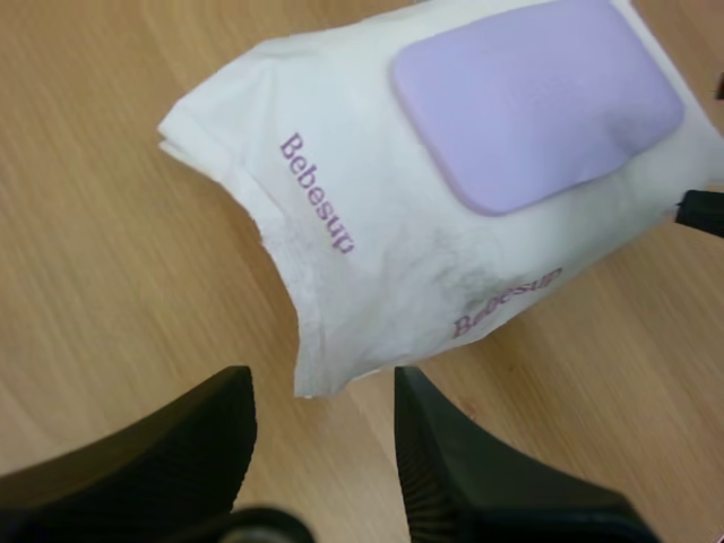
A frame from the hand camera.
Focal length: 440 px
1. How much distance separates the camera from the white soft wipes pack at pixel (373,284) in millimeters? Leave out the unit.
141
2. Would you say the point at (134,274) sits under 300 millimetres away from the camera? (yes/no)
yes
